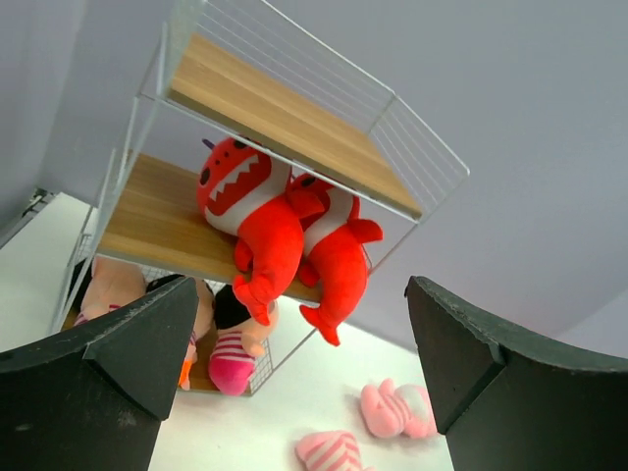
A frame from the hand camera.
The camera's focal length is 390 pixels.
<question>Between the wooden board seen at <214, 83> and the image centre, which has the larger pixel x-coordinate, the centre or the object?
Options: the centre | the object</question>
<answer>the centre</answer>
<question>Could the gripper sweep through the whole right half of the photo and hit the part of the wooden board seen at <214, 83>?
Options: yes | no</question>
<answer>no</answer>
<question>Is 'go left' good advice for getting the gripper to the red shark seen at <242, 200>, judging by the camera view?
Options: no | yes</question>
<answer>yes</answer>
